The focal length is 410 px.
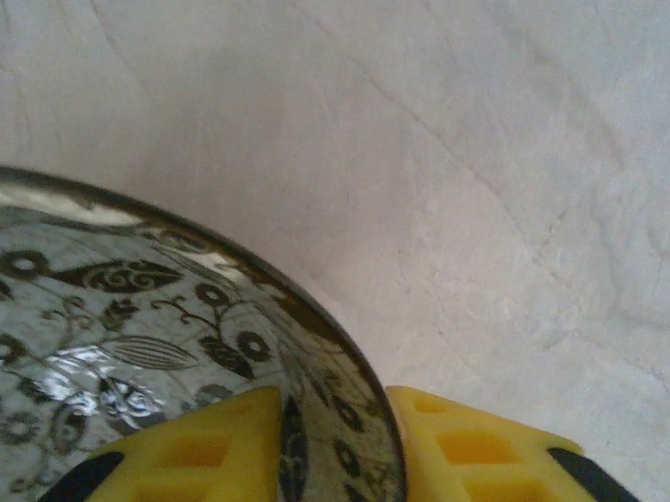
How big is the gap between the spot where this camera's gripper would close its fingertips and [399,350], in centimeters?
4.2

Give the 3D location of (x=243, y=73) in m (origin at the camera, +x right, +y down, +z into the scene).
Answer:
(-0.019, -0.040, 0.092)

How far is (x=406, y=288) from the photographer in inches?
4.80

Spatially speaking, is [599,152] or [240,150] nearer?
[240,150]

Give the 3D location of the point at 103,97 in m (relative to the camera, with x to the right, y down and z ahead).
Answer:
(-0.048, -0.033, 0.087)

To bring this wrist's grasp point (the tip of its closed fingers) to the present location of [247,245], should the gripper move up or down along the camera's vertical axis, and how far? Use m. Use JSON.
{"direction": "up", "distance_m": 0.037}

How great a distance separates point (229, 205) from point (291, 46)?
4.0 cm

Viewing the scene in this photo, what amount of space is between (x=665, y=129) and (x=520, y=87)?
5.5cm

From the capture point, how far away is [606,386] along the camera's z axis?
0.523 feet

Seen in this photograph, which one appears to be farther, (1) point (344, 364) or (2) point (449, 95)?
(2) point (449, 95)

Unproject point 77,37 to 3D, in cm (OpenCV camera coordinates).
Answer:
(-5.1, -4.4, 8.3)

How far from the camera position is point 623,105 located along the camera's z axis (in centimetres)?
11.9

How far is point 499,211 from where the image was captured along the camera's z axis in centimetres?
12.1

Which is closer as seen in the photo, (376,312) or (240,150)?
(240,150)

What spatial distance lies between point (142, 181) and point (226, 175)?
0.062ft

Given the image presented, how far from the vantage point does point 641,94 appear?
12.0 centimetres

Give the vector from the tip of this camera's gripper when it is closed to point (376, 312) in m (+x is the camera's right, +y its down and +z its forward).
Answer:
(0.013, -0.017, 0.029)

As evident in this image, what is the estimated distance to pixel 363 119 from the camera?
10.2cm

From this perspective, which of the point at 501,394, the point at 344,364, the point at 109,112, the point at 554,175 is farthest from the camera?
the point at 501,394

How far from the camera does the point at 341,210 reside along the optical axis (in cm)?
10.9

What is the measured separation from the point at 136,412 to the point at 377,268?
0.235ft

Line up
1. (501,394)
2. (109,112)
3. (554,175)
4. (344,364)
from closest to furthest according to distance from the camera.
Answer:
1. (344,364)
2. (109,112)
3. (554,175)
4. (501,394)

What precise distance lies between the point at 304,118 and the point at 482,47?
0.162ft

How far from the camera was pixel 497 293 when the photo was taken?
131 millimetres

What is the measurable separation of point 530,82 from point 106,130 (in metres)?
0.107

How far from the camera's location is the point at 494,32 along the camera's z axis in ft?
0.338

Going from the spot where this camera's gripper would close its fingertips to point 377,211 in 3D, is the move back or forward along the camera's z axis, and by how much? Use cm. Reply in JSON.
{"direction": "forward", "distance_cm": 1.9}
